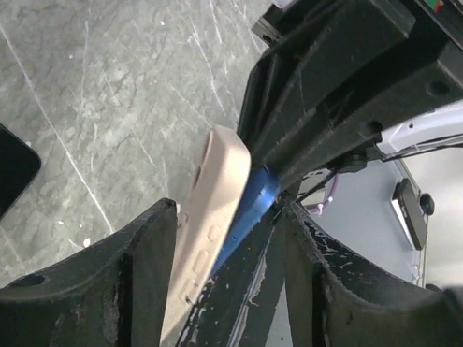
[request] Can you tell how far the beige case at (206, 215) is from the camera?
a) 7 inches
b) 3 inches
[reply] a
